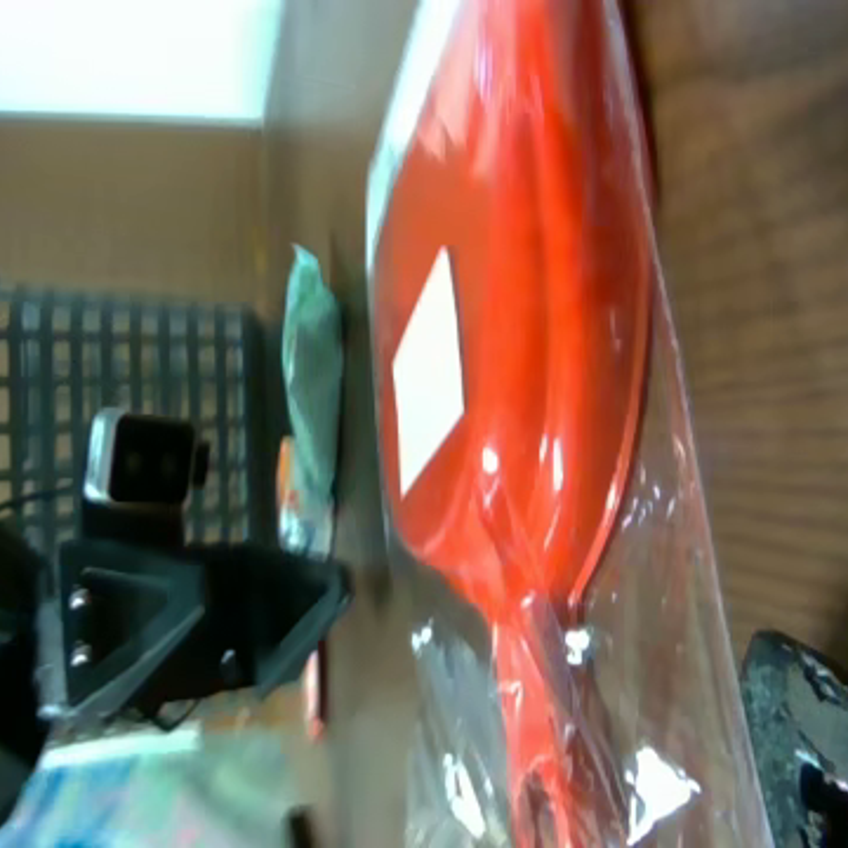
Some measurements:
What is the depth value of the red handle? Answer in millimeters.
158 mm
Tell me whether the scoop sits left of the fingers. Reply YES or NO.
NO
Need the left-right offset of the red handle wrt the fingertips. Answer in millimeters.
44 mm to the right
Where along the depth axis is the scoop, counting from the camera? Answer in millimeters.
163 mm
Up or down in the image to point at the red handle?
down
